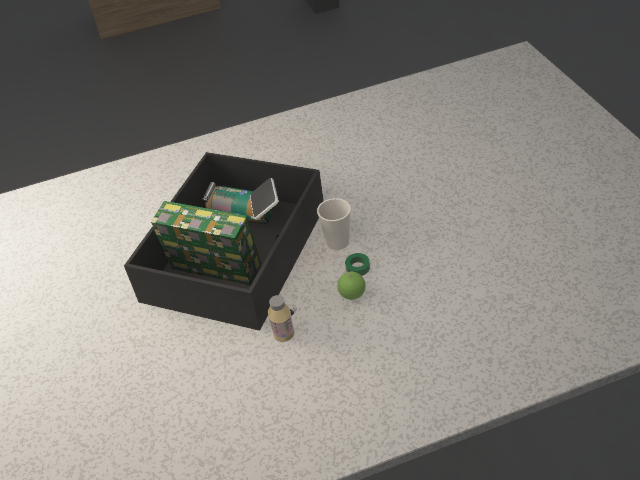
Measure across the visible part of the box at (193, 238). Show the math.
Actual size ~ 22.7 cm
Endpoints: (155, 231), (257, 252)
Size in pixels = sqrt((257 - 155)**2 + (252 - 231)**2) = 104 px
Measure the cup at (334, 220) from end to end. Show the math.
Actual size ~ 11.7 cm
Endpoints: (334, 198), (334, 249)
Size in pixels = 249 - 198 = 51 px
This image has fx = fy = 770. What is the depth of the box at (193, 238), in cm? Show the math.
Depth = focal length * actual size / size in pixels = 770 * 22.7 / 104 = 168.1 cm
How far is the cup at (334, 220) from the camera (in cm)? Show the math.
Depth = focal length * actual size / size in pixels = 770 * 11.7 / 51 = 176.6 cm
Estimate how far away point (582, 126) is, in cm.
202.4
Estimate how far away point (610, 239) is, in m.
1.726
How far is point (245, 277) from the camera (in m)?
1.712
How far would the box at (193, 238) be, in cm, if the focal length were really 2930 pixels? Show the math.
Depth = focal length * actual size / size in pixels = 2930 * 22.7 / 104 = 639.5 cm
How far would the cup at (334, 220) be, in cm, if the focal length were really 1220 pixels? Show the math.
Depth = focal length * actual size / size in pixels = 1220 * 11.7 / 51 = 279.9 cm
